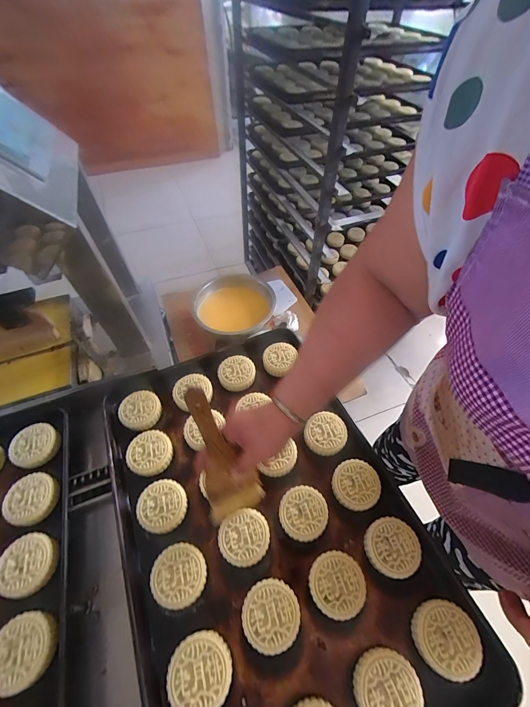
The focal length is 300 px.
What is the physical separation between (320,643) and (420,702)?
0.11 m

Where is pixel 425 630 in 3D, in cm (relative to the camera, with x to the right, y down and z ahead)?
(19.4, 33.6, 36.9)

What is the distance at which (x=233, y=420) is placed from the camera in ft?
1.29

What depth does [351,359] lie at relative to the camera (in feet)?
1.21

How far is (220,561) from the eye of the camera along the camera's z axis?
43.1 cm

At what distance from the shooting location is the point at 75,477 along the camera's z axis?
0.51 metres

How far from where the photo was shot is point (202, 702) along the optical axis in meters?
0.34

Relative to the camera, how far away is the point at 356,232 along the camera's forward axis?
1294 mm

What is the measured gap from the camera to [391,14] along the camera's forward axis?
1.11 metres

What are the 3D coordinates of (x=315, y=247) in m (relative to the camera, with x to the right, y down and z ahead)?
(0.153, -0.322, 0.927)

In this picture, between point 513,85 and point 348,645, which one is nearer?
point 513,85

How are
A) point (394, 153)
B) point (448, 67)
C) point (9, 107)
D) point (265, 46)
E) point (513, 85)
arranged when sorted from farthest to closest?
point (394, 153)
point (265, 46)
point (9, 107)
point (448, 67)
point (513, 85)

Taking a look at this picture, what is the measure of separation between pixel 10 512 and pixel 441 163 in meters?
0.66

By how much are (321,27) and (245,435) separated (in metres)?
1.37

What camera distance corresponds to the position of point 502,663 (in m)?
0.36

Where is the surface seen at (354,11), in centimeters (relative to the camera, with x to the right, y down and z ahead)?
(17.0, -65.0, 58.0)

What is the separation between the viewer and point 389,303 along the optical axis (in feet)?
1.14

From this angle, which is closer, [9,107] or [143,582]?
[143,582]

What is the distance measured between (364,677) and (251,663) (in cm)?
13.3

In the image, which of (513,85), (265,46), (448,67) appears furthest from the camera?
(265,46)

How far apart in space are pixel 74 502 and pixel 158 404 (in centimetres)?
19.5

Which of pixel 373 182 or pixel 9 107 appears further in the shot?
pixel 373 182

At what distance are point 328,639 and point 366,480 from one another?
0.20m
